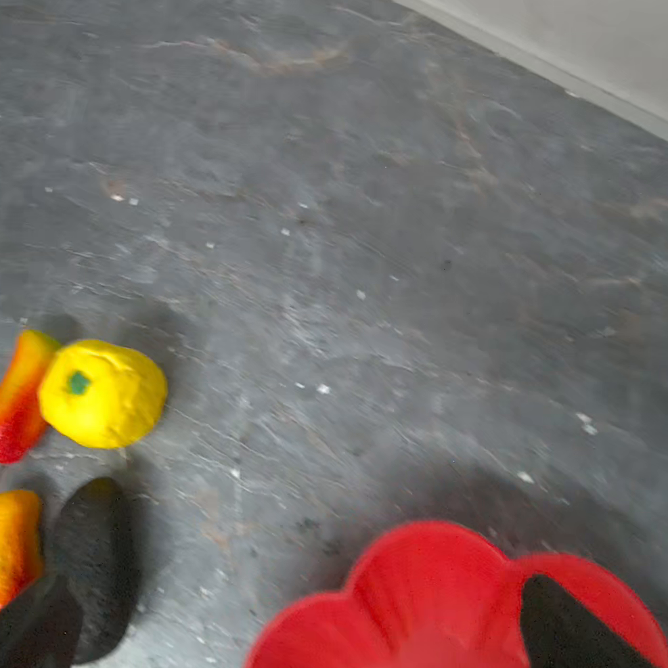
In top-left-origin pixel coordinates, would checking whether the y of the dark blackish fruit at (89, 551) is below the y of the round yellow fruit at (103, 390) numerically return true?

no

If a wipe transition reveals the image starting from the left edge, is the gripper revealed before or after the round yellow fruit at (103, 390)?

after

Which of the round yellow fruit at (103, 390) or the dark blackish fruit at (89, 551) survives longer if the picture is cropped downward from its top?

the dark blackish fruit

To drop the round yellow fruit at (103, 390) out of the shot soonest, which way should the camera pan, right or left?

right

